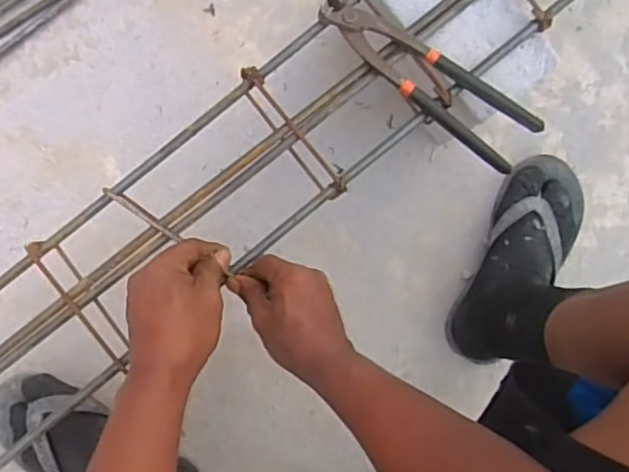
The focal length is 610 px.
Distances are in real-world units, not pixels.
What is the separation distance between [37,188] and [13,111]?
0.096 metres

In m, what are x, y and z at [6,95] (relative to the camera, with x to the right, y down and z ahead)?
(-0.366, -0.167, 0.701)

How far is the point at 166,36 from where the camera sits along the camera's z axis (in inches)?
28.21

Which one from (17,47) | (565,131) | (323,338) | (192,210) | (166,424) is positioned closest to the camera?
(166,424)

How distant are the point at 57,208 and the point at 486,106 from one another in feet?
1.602

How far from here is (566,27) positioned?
2.538ft

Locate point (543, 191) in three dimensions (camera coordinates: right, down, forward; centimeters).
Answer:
(27.0, -5.3, 72.8)

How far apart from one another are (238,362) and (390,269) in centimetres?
21.1

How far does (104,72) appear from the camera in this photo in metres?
0.711

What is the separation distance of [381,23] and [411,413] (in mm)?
334

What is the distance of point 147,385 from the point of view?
0.393 m

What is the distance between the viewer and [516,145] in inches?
30.25

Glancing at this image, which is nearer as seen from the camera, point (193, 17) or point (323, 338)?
point (323, 338)

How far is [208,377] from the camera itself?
28.21 inches

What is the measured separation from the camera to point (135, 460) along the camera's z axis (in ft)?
1.190

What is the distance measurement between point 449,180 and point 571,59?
22.0cm

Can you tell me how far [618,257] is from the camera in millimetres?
774

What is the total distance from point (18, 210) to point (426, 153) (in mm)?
489

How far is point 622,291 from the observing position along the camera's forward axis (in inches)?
18.02

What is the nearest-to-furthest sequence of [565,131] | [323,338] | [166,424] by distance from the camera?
[166,424]
[323,338]
[565,131]

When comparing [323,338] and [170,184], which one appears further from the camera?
[170,184]

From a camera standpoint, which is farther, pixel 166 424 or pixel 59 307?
pixel 59 307

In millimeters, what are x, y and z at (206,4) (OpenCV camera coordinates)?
(-132, -282, 723)
